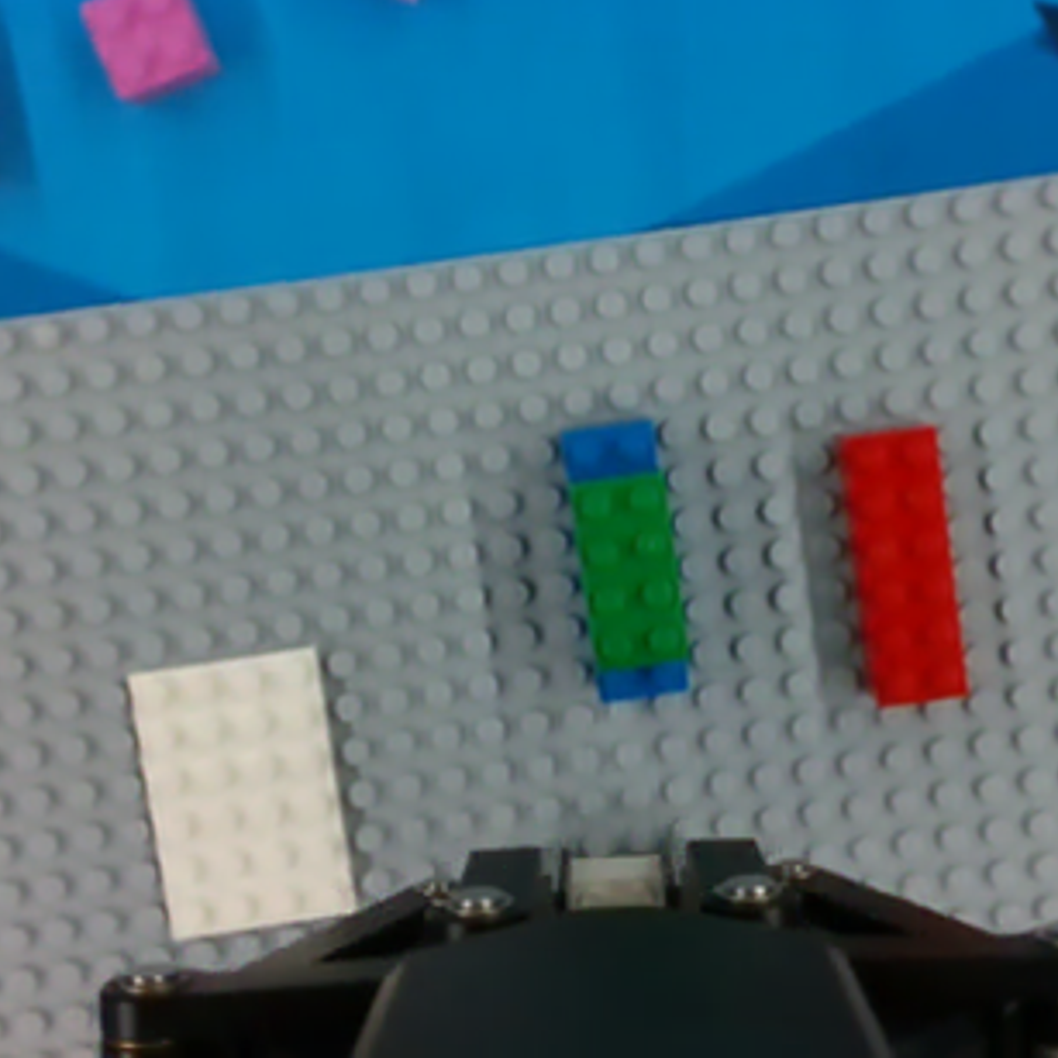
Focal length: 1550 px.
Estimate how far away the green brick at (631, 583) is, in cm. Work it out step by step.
Actual span ≈ 3.1 cm
Opposite edges: (617, 481), (642, 662)
Span in pixels = sqrt((642 - 617)^2 + (662 - 481)^2) = 183 px
Depth = focal length * actual span / span in pixels = 1550 * 3.1 / 183 = 26.3 cm
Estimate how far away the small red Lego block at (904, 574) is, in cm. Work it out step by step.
Actual span ≈ 4.8 cm
Opposite edges: (886, 431), (920, 701)
Span in pixels = sqrt((920 - 886)^2 + (701 - 431)^2) = 272 px
Depth = focal length * actual span / span in pixels = 1550 * 4.8 / 272 = 27.4 cm
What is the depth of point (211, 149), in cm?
26.8
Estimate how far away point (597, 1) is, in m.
0.268
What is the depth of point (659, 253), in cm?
27.1
